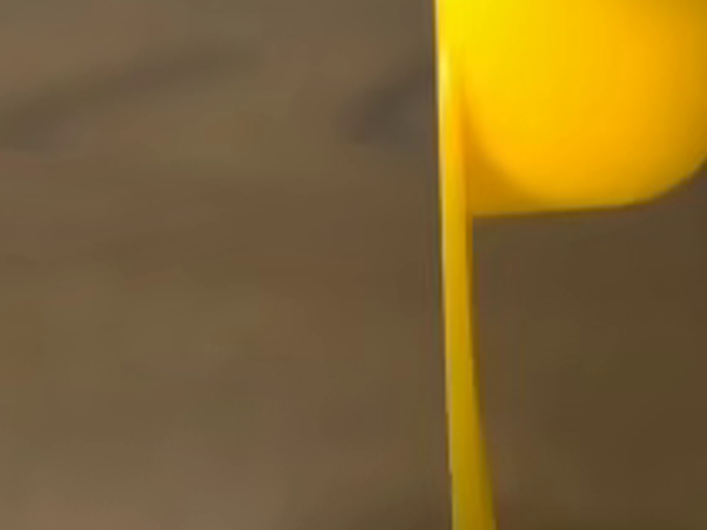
Who's farther from the camera here, the point at [671, 139] or the point at [420, 501]?
=> The point at [420, 501] is further.
From where this photo was taken, how far away is the point at [92, 306]? Report lengths in mm.
=> 404 mm, roughly.
Give me the range from the camera to the point at [179, 461]. Report lengths in mm.
=> It's 386 mm away.
Please report the distance between the lens and the point at [383, 229]. Report lengths in mm.
=> I'd say 406 mm.
How far is the point at [407, 229] from me, looking through this camera? Report lengths in mm.
=> Roughly 405 mm from the viewpoint.
What's the range from the camera to the point at [229, 407]? Report lengths in mm.
=> That's 391 mm.
Kindly provide the distance between the point at [179, 461] and the point at [92, 306]. Report lengths in mm.
=> It's about 65 mm.
